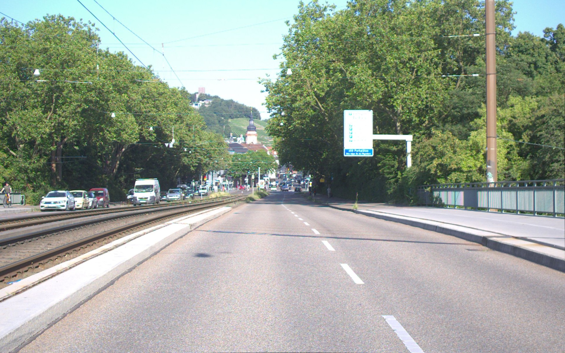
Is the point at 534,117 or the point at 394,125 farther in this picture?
the point at 394,125

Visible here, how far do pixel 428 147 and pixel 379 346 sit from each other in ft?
171

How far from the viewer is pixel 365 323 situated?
32.5ft

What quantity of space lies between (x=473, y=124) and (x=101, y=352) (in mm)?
54464

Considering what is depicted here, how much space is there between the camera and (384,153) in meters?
79.5

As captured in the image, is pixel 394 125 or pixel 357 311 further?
pixel 394 125

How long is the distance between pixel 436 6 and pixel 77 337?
2421 inches

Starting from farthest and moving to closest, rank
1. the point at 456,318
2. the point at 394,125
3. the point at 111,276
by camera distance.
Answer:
the point at 394,125 → the point at 111,276 → the point at 456,318

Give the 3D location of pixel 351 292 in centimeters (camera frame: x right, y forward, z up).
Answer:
(87, 1241, -146)

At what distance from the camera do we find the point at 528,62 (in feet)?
202

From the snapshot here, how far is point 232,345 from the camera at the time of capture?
333 inches

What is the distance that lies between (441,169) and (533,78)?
986 cm

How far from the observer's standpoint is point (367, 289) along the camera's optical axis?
41.6ft

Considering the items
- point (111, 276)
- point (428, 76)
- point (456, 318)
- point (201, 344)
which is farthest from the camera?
point (428, 76)

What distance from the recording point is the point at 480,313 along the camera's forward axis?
10.7 metres

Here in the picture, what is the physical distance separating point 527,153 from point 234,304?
152 feet

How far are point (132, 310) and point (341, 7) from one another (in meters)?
64.2

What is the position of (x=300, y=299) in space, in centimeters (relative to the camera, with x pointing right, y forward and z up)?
(23, 1172, -146)

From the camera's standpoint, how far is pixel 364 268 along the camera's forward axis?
1568 cm

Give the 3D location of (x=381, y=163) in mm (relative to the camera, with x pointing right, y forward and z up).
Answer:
(7895, 79057, 704)

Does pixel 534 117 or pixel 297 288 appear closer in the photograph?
pixel 297 288

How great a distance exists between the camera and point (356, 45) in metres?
71.3

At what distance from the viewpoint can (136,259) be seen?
49.3 ft
